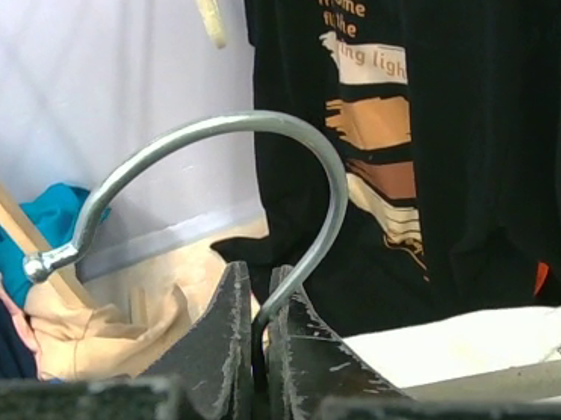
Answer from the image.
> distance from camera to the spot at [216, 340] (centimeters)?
Around 9.6 cm.
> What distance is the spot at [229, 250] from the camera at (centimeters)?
Around 76.9 cm.
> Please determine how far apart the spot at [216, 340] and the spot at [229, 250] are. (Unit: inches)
Around 26.6 in.
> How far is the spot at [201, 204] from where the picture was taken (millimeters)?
Around 833 mm.
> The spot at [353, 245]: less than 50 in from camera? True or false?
True.
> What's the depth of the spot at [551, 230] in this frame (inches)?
Around 14.2 in.
